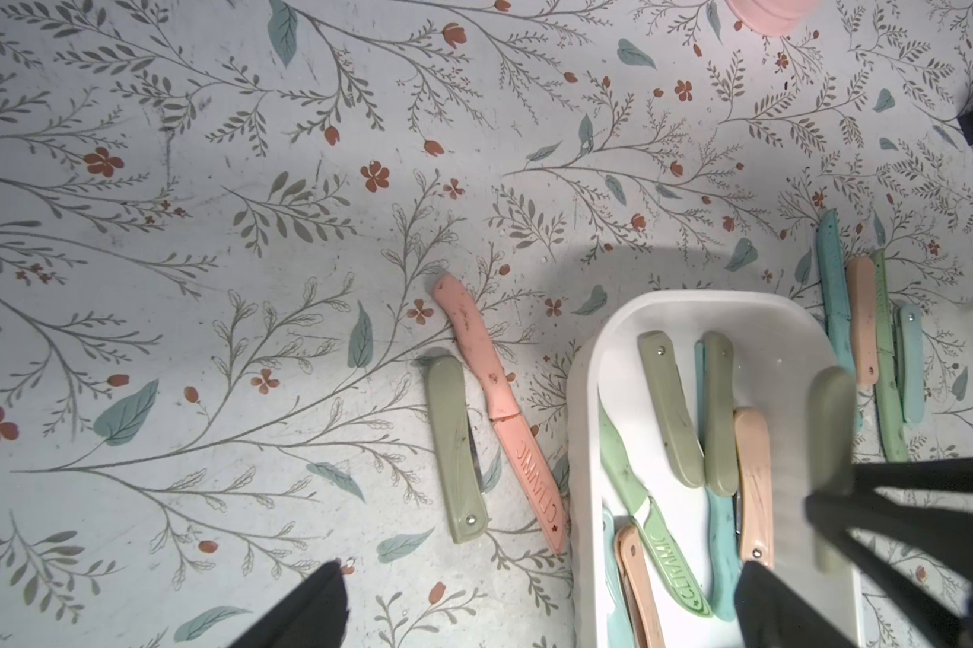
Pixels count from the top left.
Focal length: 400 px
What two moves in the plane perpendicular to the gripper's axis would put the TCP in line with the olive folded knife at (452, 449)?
4.8 centimeters to the left, 5.8 centimeters down
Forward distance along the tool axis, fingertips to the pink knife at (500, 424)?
13.2 centimeters
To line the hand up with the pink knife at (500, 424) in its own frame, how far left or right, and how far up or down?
2.3 centimeters to the left, 5.5 centimeters down
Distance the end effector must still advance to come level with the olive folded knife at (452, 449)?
11.5 centimeters
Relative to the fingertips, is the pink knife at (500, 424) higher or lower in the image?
higher
